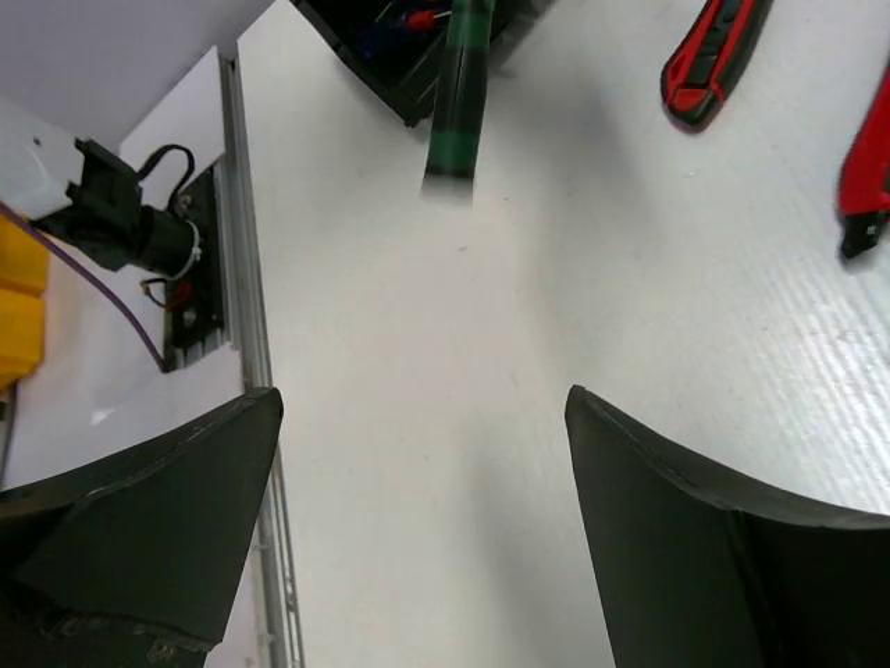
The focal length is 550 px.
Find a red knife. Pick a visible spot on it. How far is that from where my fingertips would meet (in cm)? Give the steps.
Where the fingertips would meet: at (422, 403), depth ≈ 14.9 cm
Red knife: at (705, 66), depth ≈ 29.7 cm
Ahead = object depth − fingertip depth = 29.7 − 14.9 = 14.8 cm
Right of the fingertips ≈ 15.0 cm
Down from the fingertips ≈ -16.9 cm
Straight-line distance = √(ahead² + right² + down²) = √(14.8² + 15.0² + (-16.9)²) = 27.0 cm
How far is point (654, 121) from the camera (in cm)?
32.5
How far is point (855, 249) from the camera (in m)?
0.24
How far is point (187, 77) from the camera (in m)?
0.70
